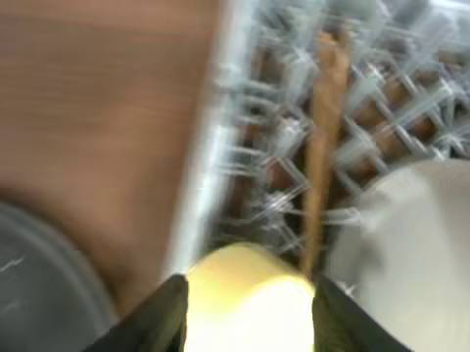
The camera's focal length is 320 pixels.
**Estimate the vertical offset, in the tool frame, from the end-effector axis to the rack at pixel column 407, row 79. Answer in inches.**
up by 1.0 in

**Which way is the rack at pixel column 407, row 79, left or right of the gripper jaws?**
right

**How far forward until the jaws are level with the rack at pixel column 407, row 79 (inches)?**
about 10.4 in

